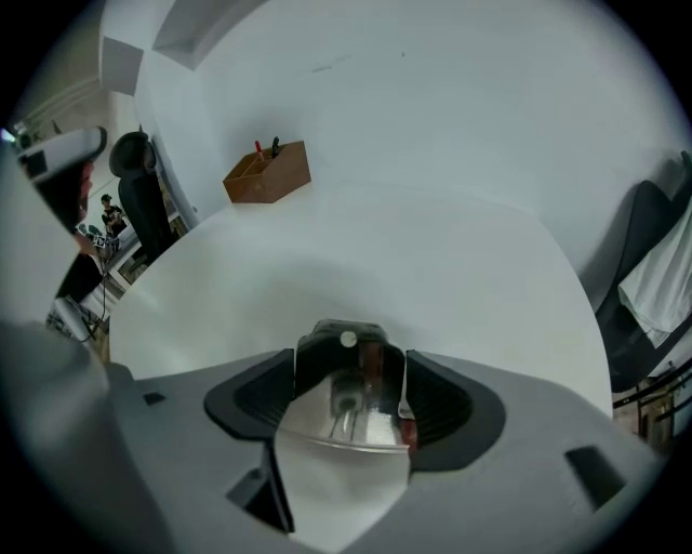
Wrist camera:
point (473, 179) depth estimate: 0.264 meters
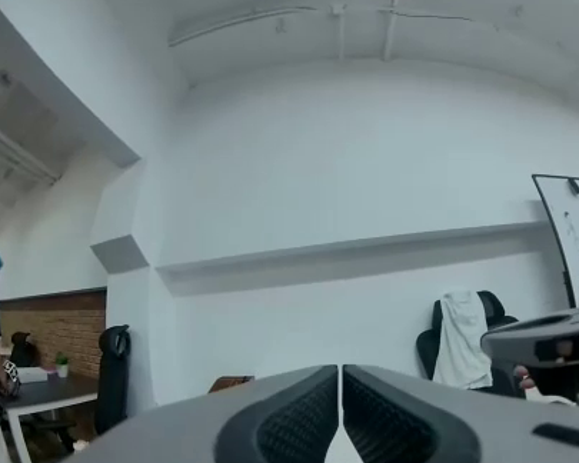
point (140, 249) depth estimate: 1.101 meters
